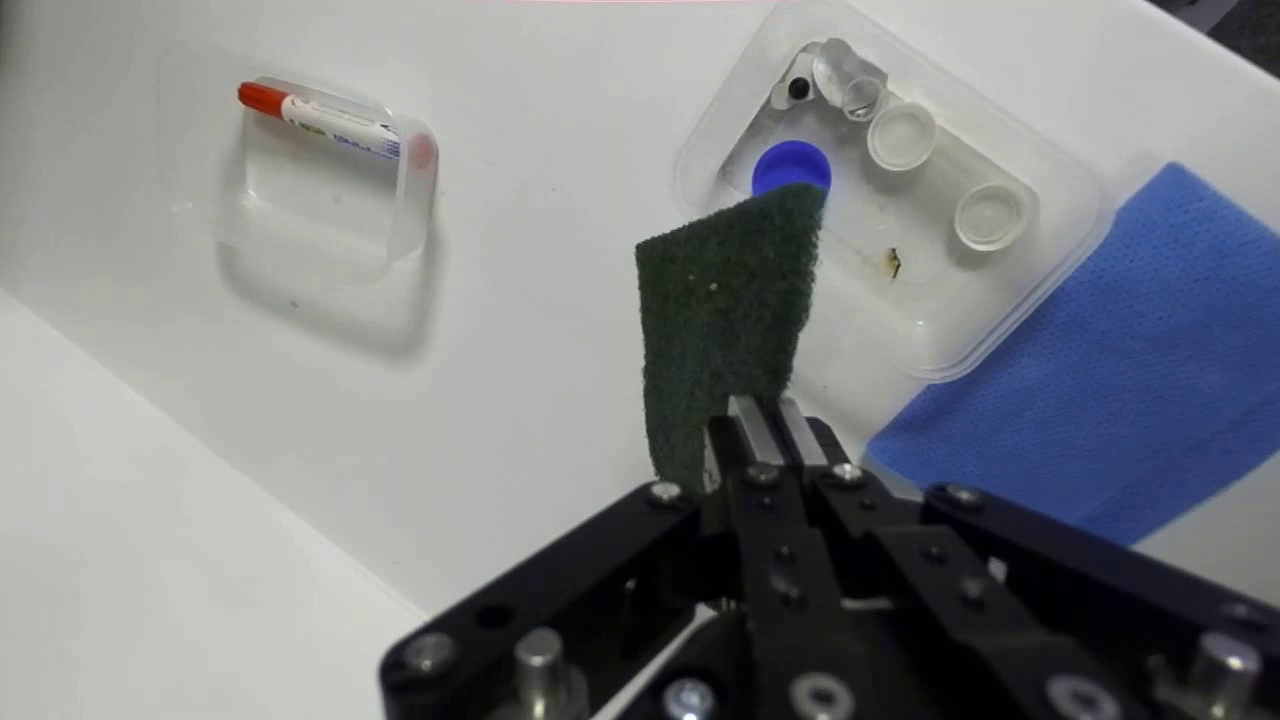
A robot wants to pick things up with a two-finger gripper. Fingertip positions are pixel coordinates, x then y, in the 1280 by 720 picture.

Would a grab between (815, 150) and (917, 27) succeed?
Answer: Yes

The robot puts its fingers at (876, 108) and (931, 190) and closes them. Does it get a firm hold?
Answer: No

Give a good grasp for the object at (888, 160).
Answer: [[769, 84], [948, 139]]

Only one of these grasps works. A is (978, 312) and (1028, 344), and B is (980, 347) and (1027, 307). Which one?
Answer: A

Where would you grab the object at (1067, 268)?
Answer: [[987, 303], [1032, 335]]

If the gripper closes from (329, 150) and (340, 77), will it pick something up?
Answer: Yes

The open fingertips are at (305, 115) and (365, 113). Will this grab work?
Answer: No

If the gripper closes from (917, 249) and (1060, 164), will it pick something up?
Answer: Yes

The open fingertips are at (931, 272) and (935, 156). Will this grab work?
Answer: No

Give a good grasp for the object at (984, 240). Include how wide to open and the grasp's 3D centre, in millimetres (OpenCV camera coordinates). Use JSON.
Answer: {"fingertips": [[944, 255], [1037, 171]], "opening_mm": 54, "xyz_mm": [166, -71, 352]}

